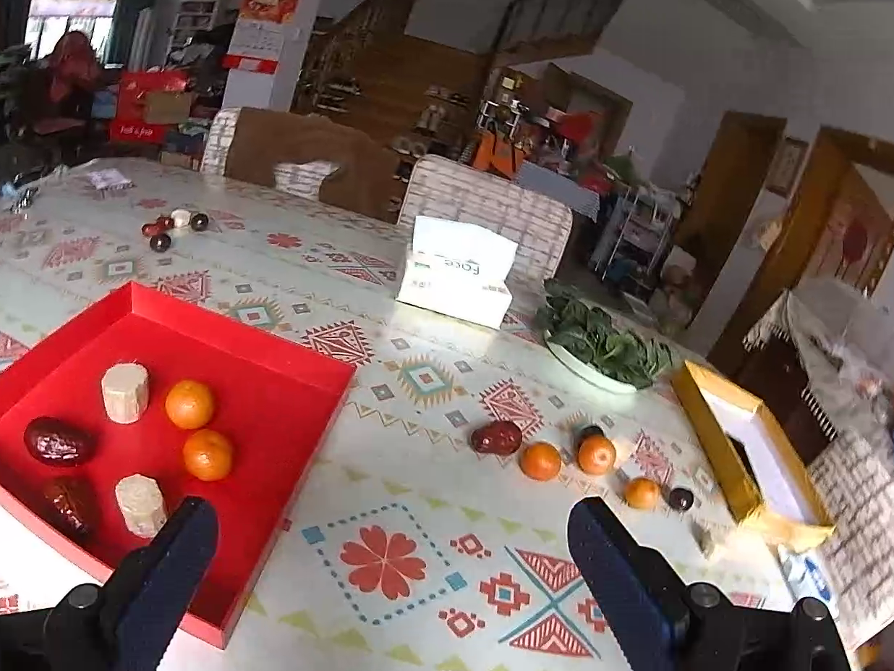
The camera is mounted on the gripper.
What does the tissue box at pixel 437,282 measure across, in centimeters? About 6.8 cm across.
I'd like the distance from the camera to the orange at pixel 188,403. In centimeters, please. Estimated at 28.0 cm.
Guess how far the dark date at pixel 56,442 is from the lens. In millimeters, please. It's roughly 218 mm from the lens.
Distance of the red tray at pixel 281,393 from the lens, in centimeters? Around 35.5 cm.
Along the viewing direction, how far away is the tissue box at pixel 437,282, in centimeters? 52.4 cm, roughly.
